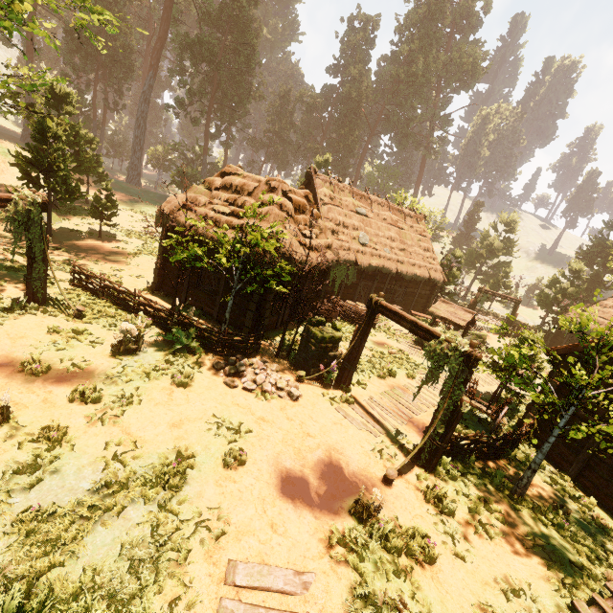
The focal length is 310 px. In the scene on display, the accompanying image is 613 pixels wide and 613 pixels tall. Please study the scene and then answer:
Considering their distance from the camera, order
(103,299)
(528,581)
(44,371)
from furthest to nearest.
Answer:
(103,299)
(44,371)
(528,581)

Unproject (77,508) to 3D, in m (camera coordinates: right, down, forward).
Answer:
(-3.74, 3.29, 5.00)

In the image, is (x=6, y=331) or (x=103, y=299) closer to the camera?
(x=6, y=331)

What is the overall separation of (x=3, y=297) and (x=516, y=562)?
16093 mm

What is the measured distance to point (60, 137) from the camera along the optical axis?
16922mm

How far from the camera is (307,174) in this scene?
19719mm

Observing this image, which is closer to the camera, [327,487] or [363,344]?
[327,487]

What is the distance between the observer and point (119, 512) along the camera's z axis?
5.09 m

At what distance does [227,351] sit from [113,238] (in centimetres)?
1620

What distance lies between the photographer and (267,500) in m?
6.14

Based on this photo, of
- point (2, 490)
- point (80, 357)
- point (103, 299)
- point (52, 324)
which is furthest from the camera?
point (103, 299)

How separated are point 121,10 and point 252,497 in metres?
59.0

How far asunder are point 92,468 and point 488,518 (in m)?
8.79

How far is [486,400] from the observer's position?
1355 centimetres

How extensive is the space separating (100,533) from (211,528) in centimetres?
168

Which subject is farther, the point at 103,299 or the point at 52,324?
the point at 103,299

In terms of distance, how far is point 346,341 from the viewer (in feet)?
50.6

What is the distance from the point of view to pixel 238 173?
45.5 feet

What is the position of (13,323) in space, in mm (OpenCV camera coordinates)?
(-8816, 505, 9234)

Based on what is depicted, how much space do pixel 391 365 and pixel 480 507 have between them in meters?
6.31

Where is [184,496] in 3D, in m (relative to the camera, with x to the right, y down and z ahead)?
(-2.26, 3.52, 5.68)

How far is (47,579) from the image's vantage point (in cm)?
409

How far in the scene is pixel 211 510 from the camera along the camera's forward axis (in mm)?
5605
